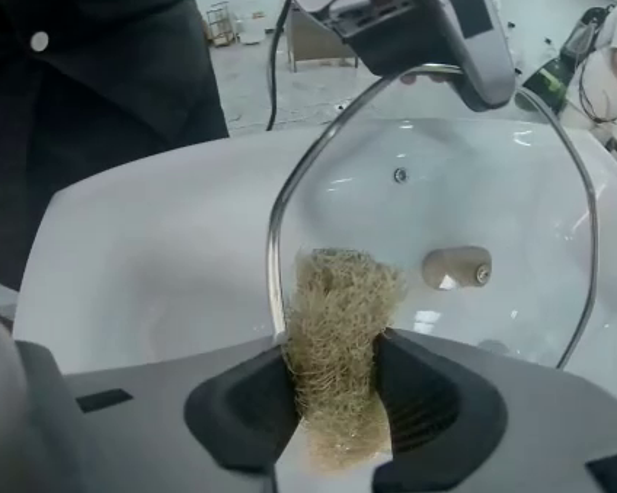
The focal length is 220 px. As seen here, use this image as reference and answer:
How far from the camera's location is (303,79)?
1984 mm

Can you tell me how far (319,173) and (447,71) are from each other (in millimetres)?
115

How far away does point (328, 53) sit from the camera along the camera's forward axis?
1.99 metres

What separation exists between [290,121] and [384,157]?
6.020 feet

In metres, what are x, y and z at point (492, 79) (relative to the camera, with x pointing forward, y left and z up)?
(0.081, -0.108, 0.100)

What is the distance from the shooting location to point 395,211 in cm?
15.7

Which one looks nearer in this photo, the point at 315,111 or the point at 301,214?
the point at 301,214

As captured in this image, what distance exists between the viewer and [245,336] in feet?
0.52

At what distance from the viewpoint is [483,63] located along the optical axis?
76mm

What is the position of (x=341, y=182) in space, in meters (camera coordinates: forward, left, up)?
(0.143, -0.021, 0.043)

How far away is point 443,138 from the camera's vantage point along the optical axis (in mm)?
142

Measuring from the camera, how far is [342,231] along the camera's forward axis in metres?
0.15

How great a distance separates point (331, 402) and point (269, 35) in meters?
4.57

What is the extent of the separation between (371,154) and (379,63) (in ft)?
0.25

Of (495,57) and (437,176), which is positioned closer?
(495,57)

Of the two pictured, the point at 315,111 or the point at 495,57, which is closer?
the point at 495,57

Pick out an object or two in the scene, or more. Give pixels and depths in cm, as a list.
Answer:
- knob [457,268]: 15.1 cm

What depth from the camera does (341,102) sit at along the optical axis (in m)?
1.74
